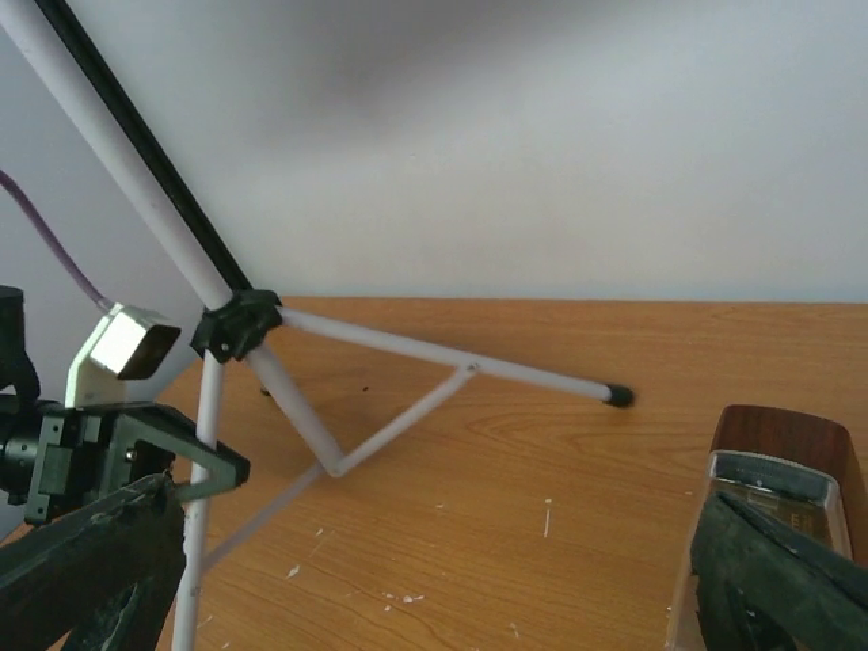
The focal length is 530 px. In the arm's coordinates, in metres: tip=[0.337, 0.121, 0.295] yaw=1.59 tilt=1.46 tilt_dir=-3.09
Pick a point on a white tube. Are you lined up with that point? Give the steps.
White tube: at (86, 98)
Where the gripper would land if lowered vertically: below the picture
Offset right in the picture: about -0.166 m
Offset up in the picture: about 0.227 m
Picture right, in the arm's axes = (cos(yaw), sin(yaw)) = (cos(1.59), sin(1.59)) = (-0.019, 1.000)
Picture up, in the arm's axes = (-sin(yaw), cos(yaw)) = (-1.000, -0.019)
Move = offset right * picture right + offset up * picture up = -0.166 * (-0.019, 1.000) + 0.227 * (-1.000, -0.019) = (-0.224, -0.170) m
New position = tip + move = (0.337, 0.121) + (-0.224, -0.170) = (0.113, -0.049) m
Distance to move = sqrt((-0.224)^2 + (-0.170)^2) = 0.281 m
Lined up (within 0.02 m)? 0.281 >= 0.02, so no
